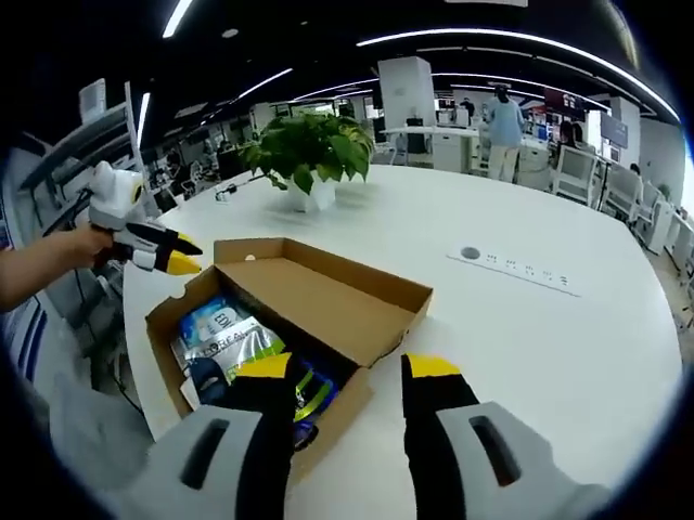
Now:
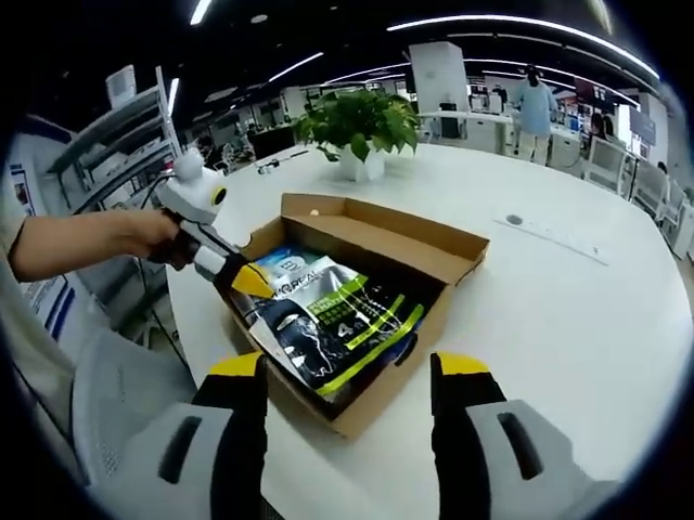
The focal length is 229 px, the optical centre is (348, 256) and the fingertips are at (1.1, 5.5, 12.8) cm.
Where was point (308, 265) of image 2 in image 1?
[237, 323]
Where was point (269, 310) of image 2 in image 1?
[197, 368]
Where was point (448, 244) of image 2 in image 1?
[387, 293]
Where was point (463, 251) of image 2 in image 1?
[403, 302]
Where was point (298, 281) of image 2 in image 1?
[225, 339]
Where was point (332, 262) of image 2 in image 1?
[257, 323]
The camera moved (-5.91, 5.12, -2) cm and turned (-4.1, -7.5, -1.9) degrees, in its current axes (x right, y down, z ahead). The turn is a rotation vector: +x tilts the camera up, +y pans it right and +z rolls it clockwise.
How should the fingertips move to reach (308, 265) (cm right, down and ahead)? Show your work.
Match in image 1: (237, 323)
Lens distortion: too large to triangulate
Estimated depth: about 31.0 cm
Right of the camera = (x - centre x) * depth / focal length = (308 - 348) * 31.0 / 229 = -5.4 cm
Down from the camera = (y - centre y) * depth / focal length = (265 - 256) * 31.0 / 229 = 1.2 cm
Offset = (right, down, depth) - fingertips = (-5.4, 1.2, 31.0) - (1.1, 5.5, 12.8) = (-6.5, -4.3, 18.2) cm
Between the fingers? no
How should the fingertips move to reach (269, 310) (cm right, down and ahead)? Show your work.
Match in image 1: (197, 368)
Lens distortion: too large to triangulate
Estimated depth: about 23.6 cm
Right of the camera: about -8.6 cm
Down from the camera: about 5.9 cm
Offset = (right, down, depth) - fingertips = (-8.6, 5.9, 23.6) - (1.1, 5.5, 12.8) = (-9.7, 0.4, 10.8) cm
Between the fingers? no
